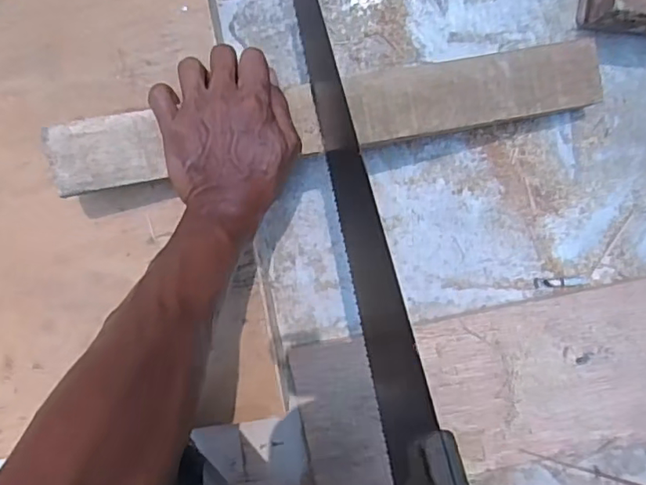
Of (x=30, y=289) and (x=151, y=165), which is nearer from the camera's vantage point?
(x=151, y=165)

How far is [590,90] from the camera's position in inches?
19.31

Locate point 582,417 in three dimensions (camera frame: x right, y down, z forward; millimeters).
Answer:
(238, 160, 546)

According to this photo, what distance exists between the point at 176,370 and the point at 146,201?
0.220 m

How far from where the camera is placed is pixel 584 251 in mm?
541

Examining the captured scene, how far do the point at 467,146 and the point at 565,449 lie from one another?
29.4 cm

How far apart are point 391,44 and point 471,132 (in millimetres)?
109

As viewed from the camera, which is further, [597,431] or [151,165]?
[597,431]

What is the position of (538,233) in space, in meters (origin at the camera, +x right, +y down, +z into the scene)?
(0.199, -0.009, 0.541)

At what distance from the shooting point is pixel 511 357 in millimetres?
540

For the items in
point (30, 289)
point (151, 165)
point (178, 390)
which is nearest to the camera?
point (178, 390)

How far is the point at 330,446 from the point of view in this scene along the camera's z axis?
545 mm

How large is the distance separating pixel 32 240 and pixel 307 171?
250mm

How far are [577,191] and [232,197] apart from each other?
327mm

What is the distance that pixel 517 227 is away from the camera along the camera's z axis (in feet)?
1.775

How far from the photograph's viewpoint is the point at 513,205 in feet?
1.766

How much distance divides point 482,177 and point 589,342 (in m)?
0.178

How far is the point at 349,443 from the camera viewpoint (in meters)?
0.553

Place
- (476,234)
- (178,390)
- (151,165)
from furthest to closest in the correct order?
(476,234), (151,165), (178,390)

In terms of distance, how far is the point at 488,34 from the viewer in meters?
0.525

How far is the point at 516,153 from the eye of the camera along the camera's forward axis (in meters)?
0.530

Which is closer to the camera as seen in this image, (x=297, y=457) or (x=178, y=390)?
(x=178, y=390)

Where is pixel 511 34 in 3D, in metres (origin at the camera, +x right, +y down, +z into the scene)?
(0.171, -0.189, 0.524)
